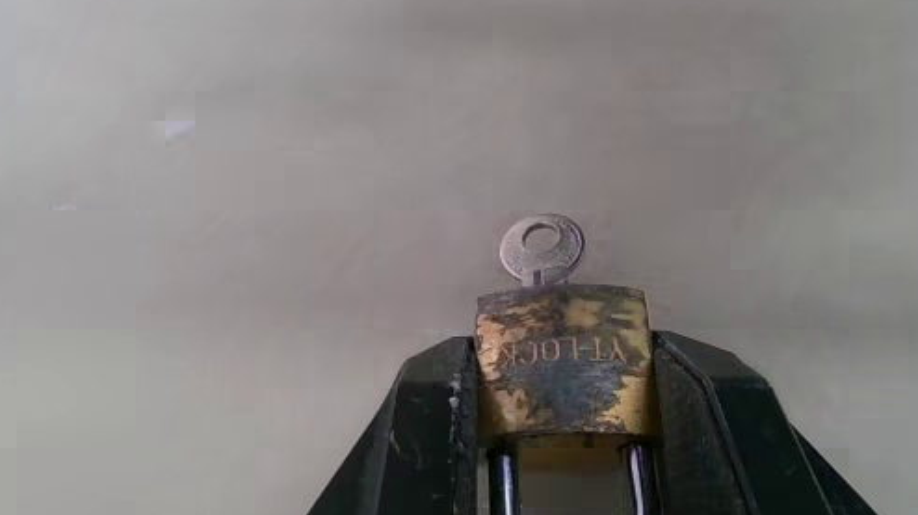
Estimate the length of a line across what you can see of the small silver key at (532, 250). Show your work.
Actual size: about 1.4 cm
Opposite edges: (498, 250), (584, 250)
Size in the image = 584 - 498 = 86 px
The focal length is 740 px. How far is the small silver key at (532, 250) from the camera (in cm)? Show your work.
Depth = focal length * actual size / size in the image = 740 * 1.4 / 86 = 12.0 cm
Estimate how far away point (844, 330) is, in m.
0.110
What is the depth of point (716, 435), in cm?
7.0
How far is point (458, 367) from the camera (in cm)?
8.4
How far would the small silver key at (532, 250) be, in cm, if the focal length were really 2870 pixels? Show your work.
Depth = focal length * actual size / size in the image = 2870 * 1.4 / 86 = 46.7 cm
